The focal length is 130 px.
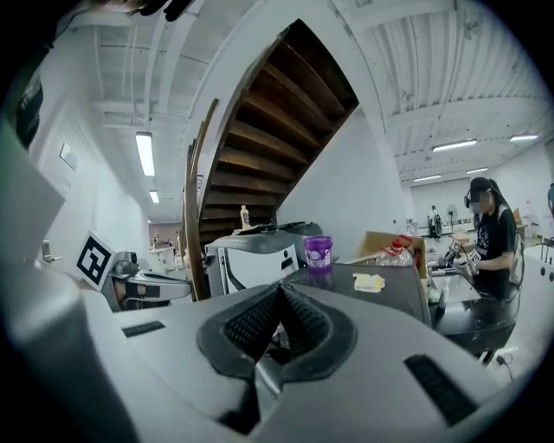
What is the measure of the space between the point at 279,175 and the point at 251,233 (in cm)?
103.5

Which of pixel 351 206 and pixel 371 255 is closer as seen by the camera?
pixel 371 255

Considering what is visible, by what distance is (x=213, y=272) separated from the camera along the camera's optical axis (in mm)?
896

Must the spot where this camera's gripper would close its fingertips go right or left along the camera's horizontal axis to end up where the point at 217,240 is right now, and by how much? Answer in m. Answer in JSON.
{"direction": "left", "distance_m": 0.481}

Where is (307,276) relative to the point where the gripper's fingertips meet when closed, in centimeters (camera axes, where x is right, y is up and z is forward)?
(13.9, -23.0, 51.2)

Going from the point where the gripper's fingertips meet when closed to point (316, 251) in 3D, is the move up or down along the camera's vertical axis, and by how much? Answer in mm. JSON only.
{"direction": "down", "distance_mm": 114}

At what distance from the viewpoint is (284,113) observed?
42.88 inches

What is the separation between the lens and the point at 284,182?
1.985 meters

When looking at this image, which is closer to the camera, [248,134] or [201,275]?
[248,134]

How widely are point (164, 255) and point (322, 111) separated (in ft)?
16.802

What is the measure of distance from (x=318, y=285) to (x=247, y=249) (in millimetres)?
437

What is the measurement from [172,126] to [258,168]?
1368 mm

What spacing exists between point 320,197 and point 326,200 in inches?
3.68

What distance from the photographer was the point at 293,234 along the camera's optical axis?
4.399ft

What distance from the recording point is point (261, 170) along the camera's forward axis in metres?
1.464

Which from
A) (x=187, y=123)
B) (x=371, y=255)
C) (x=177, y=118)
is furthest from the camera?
(x=187, y=123)

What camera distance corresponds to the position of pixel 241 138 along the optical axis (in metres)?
1.037

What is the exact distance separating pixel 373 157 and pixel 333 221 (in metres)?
0.906

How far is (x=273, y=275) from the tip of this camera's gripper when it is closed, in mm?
706

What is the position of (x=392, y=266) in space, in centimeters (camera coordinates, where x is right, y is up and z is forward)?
(54.5, -23.1, 51.0)

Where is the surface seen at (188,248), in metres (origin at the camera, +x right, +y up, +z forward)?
(-1.132, -0.352, 1.384)

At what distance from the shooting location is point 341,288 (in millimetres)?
446

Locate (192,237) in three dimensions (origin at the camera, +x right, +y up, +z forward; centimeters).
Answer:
(-109.1, -21.7, 142.9)

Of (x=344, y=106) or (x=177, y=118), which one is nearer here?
(x=177, y=118)

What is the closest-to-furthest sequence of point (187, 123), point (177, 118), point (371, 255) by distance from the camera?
point (371, 255) → point (177, 118) → point (187, 123)

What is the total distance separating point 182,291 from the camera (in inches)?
6.00

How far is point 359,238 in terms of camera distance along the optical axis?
1.391m
